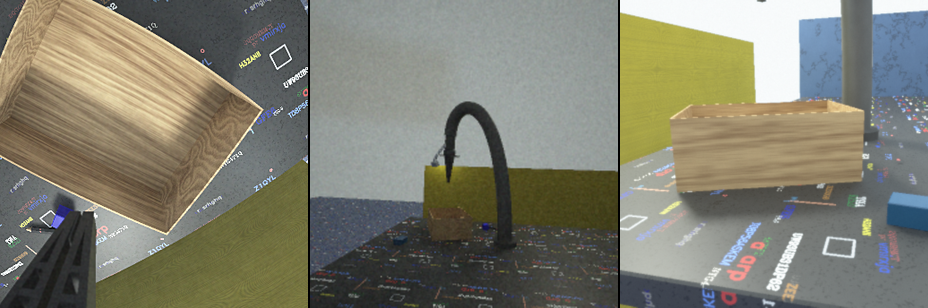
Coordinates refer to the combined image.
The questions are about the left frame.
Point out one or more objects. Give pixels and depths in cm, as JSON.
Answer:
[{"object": "bin", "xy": [109, 109], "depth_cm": 29.9}, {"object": "cube", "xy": [60, 215], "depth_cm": 33.4}]

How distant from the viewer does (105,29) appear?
0.259 meters

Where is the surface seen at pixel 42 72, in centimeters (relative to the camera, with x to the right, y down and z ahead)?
(-13.2, -9.7, 27.3)

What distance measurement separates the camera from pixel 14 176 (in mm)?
330

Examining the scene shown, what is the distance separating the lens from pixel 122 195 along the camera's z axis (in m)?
0.291

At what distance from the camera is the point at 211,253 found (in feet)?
2.195

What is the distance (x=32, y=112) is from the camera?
0.291 metres

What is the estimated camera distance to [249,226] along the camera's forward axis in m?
0.658

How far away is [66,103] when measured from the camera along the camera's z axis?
0.956ft

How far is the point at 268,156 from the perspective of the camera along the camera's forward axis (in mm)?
346
